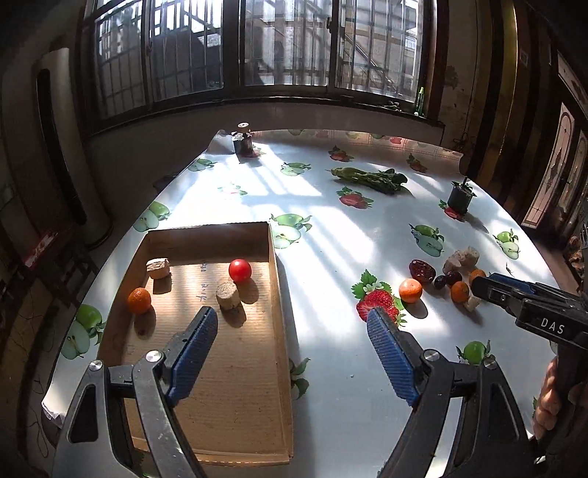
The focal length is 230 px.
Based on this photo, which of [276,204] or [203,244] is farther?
[276,204]

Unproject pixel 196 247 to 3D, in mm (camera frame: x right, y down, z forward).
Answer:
(-150, 0, 331)

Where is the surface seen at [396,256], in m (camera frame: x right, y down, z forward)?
(0.165, 0.014, 0.334)

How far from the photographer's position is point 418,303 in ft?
0.88

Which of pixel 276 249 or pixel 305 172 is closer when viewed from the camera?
pixel 276 249

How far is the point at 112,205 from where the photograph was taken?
5.042ft

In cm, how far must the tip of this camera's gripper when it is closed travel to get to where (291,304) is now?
14.3

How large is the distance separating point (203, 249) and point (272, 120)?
113.8 cm

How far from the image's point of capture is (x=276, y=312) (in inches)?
9.39

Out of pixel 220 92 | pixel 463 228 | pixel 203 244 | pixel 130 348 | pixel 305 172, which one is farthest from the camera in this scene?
pixel 220 92

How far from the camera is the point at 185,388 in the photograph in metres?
0.07

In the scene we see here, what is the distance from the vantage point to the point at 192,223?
38.6 cm

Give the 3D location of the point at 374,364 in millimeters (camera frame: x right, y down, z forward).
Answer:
(89, 127, 210)

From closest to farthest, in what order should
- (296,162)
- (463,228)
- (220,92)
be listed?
(463,228)
(296,162)
(220,92)

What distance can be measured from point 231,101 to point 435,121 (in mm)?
1283

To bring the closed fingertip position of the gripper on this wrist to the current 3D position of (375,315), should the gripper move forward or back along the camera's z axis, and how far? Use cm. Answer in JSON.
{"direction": "back", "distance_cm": 2.5}

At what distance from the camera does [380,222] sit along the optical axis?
39.8cm

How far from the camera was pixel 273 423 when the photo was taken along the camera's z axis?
0.537 feet

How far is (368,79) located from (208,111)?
1.01 metres

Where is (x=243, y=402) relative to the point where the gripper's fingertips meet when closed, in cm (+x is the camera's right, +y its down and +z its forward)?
(-4.8, 11.5, 4.7)

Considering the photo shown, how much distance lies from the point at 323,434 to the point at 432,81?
1642 millimetres

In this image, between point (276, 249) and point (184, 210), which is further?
point (184, 210)

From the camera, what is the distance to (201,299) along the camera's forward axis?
0.26 metres

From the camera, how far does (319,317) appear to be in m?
0.26

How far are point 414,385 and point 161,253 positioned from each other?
14.40 inches

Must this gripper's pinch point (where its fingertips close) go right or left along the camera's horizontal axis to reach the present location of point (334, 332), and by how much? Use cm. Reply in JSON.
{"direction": "right", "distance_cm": 4.7}

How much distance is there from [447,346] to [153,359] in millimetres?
301
